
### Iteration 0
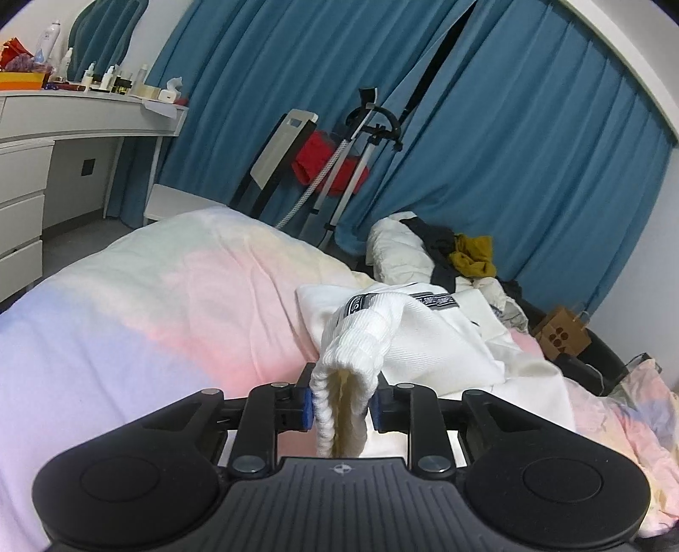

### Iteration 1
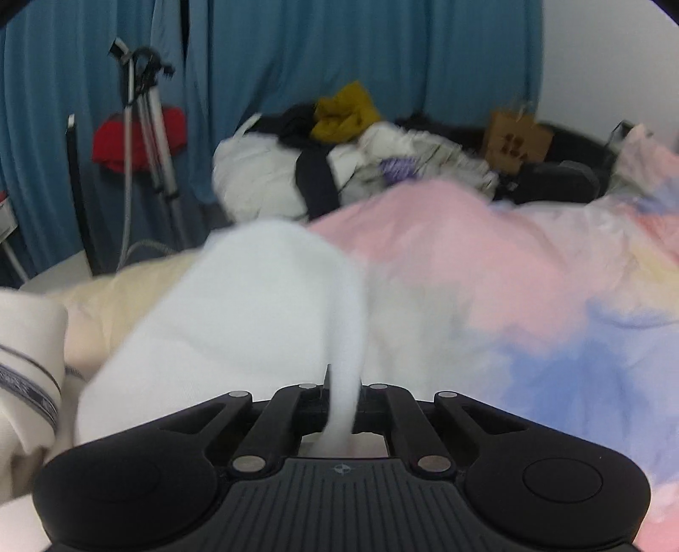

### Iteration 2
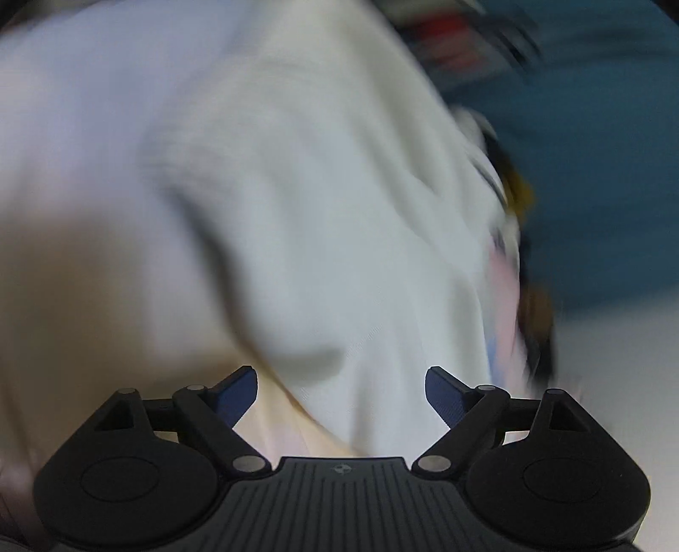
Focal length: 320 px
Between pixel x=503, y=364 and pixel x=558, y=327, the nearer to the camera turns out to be pixel x=503, y=364.
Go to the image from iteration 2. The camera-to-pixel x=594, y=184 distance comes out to one hundred thirty centimetres.
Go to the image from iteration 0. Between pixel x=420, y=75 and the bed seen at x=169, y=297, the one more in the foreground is the bed seen at x=169, y=297.
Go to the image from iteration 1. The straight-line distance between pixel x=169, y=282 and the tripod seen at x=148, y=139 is ninety-seven centimetres.
